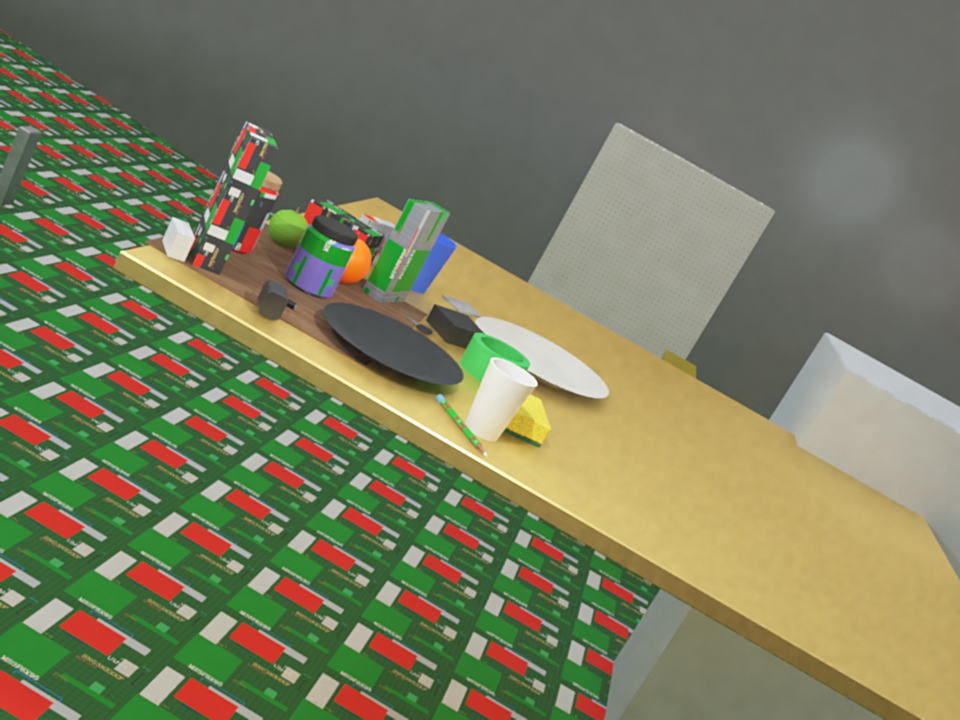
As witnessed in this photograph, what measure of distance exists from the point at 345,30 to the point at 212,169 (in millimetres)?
1009

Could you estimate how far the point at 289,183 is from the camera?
5.58m

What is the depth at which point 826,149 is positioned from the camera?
14.829ft

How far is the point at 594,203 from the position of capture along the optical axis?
474.9 cm

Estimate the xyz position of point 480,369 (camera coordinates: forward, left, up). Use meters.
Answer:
(1.720, -0.001, -0.014)

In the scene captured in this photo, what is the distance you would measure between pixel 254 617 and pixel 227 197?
1.24m

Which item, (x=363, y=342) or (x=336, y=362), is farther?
(x=363, y=342)

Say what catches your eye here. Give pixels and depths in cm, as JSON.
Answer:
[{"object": "box", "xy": [452, 326], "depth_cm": 181.3}]

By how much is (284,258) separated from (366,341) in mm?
271

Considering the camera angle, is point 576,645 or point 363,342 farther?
point 576,645

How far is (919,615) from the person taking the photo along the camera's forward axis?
1.76m

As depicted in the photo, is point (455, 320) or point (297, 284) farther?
point (455, 320)

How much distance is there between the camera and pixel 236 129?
18.656 feet

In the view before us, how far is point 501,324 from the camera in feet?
6.67

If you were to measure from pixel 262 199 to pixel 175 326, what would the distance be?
216.5 cm

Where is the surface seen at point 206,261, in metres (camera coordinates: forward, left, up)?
(1.544, 0.374, 0.135)

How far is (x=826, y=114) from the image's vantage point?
14.804ft

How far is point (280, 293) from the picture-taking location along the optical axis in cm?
149.3
